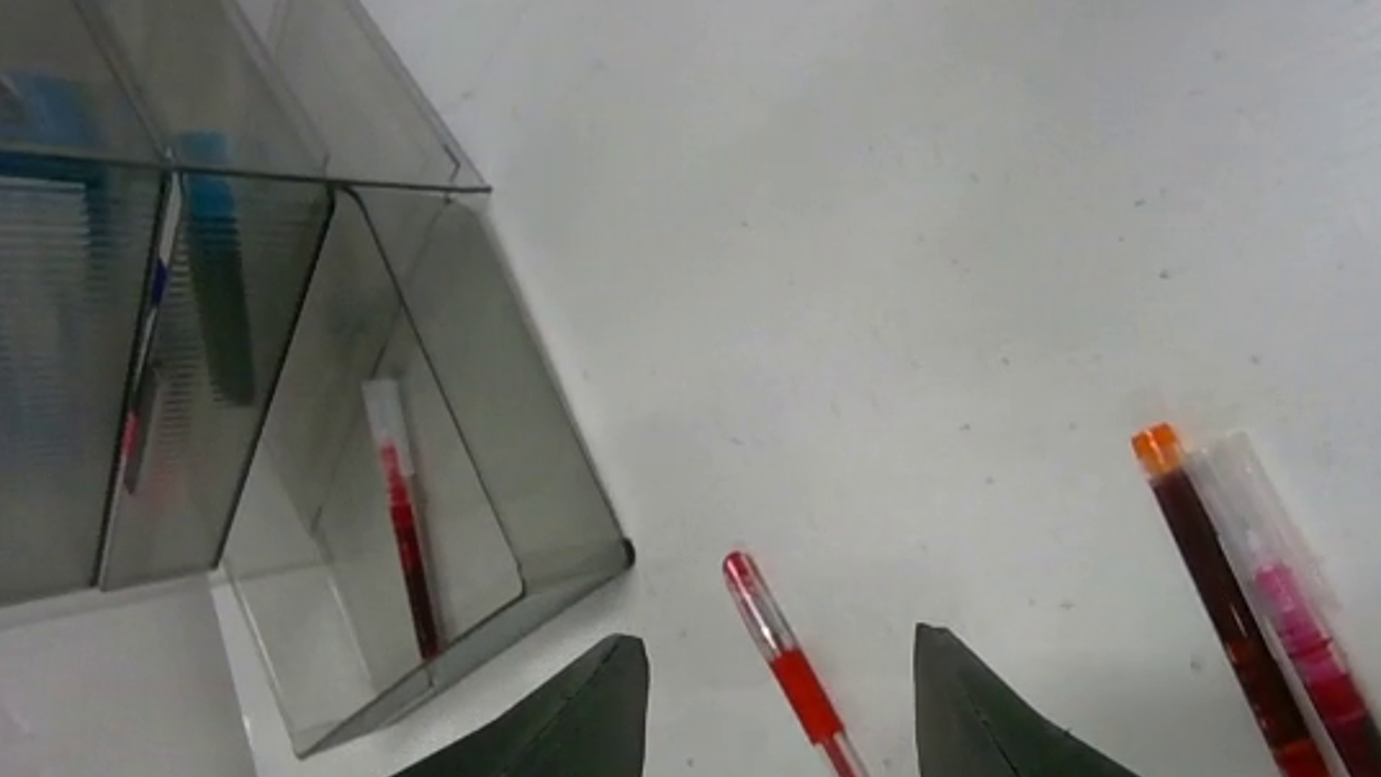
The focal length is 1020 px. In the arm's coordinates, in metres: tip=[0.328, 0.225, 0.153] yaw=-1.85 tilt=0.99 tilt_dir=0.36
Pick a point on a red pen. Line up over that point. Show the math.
Red pen: at (402, 541)
Where the gripper would land: (1150, 543)
Offset right in the image ≈ -0.345 m
Offset up in the image ≈ -0.031 m
Image right, in the arm's axes = (cos(yaw), sin(yaw)) = (cos(-1.85), sin(-1.85)) = (-0.276, -0.961)
Image up, in the arm's axes = (-sin(yaw), cos(yaw)) = (0.961, -0.276)
Move = offset right × image right + offset up × image up = -0.345 × (-0.276, -0.961) + (-0.031) × (0.961, -0.276) = (0.065, 0.340) m
Goal = tip + move = (0.328, 0.225) + (0.065, 0.340) = (0.393, 0.565) m
Distance to move = √(0.065² + 0.340²) = 0.346 m
Lined up before moving (within 0.02 m)? 0.346 ≥ 0.02, so no
